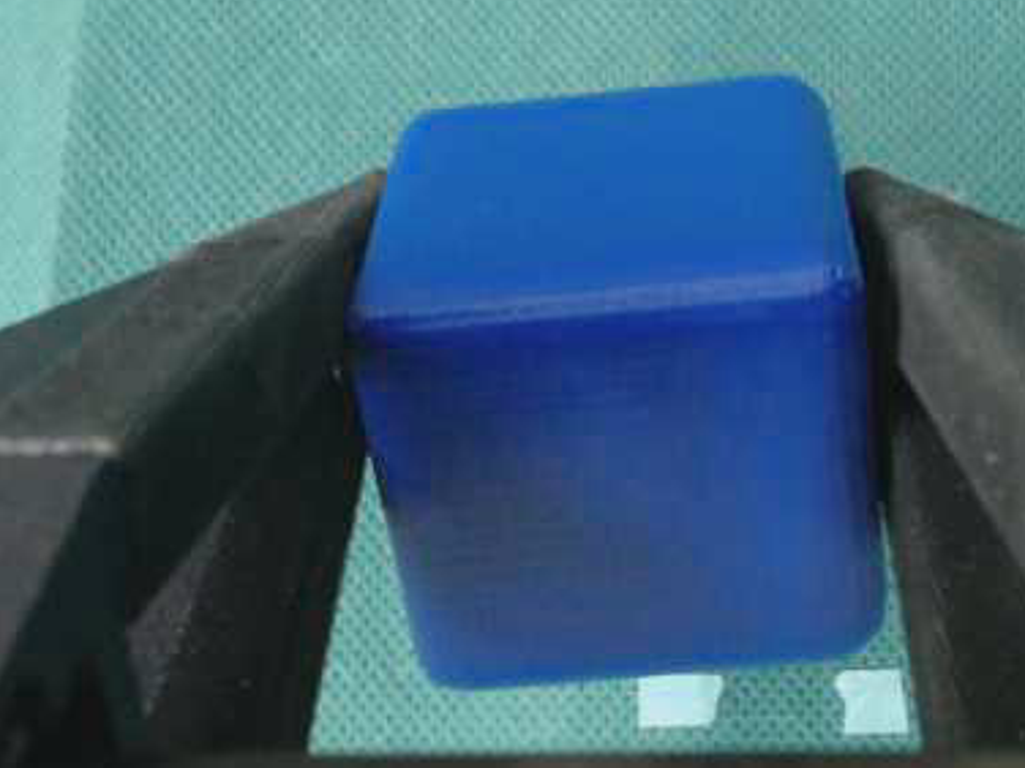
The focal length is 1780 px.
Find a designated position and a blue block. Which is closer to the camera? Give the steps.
Designated position: pixel (677, 698), depth ~ 19.5 cm
Blue block: pixel (617, 379), depth ~ 13.3 cm
Compare the depths: 13.3 < 19.5
Closer: blue block
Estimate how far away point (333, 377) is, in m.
0.136
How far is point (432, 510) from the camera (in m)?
0.136
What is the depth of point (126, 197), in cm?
20.9
